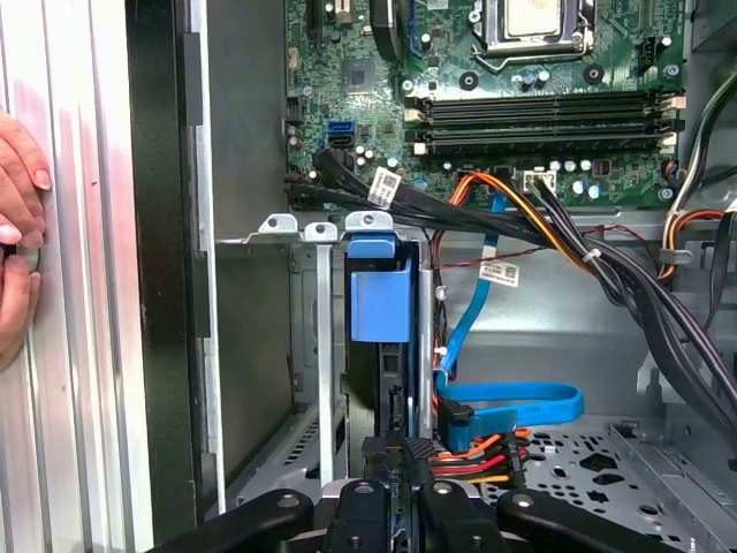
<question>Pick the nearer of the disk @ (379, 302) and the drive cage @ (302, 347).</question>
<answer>the disk</answer>
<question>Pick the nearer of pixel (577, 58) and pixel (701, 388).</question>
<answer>pixel (701, 388)</answer>
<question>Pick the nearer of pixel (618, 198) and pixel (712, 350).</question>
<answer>pixel (712, 350)</answer>
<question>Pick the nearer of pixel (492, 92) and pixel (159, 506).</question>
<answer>pixel (159, 506)</answer>
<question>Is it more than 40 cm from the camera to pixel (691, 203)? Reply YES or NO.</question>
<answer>NO</answer>
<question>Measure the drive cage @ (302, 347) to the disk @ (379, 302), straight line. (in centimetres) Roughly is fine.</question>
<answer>18 cm</answer>
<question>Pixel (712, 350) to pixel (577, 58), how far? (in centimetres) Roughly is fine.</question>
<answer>19 cm</answer>
